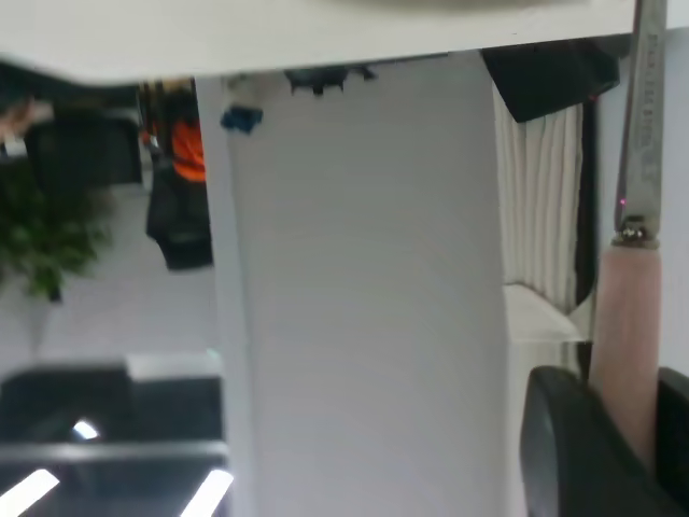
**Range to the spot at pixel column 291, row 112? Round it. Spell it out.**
One hundred fifty centimetres.

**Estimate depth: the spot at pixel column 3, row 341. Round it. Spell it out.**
Six hundred five centimetres.

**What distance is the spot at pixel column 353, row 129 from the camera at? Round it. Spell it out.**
One hundred forty-nine centimetres.

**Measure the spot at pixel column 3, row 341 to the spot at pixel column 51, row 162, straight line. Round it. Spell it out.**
Three hundred eighty-five centimetres.

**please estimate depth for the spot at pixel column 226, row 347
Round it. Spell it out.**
One hundred sixty-one centimetres.

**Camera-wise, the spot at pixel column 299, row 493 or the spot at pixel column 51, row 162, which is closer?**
The spot at pixel column 299, row 493.

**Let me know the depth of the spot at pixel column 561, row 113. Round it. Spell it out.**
One hundred twenty-two centimetres.

